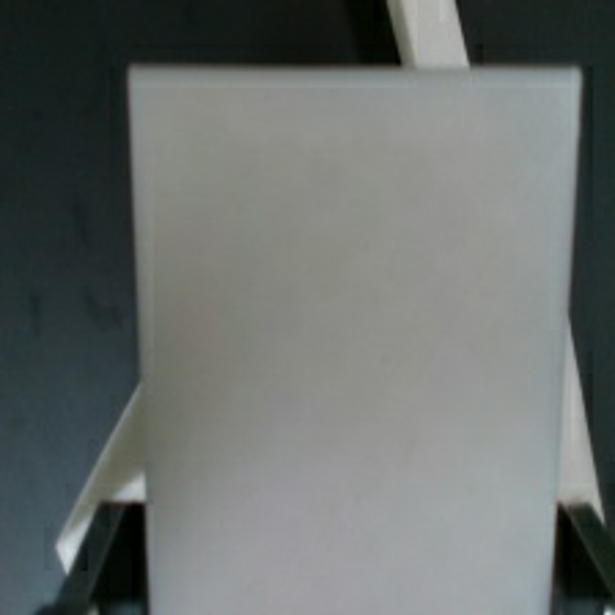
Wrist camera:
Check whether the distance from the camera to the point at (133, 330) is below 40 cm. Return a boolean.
True

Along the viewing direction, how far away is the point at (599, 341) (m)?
About 0.238 m.

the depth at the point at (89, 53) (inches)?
About 8.4 in.

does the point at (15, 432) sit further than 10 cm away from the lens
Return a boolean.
True

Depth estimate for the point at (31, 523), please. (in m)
About 0.253 m.

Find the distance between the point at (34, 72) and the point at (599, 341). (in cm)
About 30.6 cm.

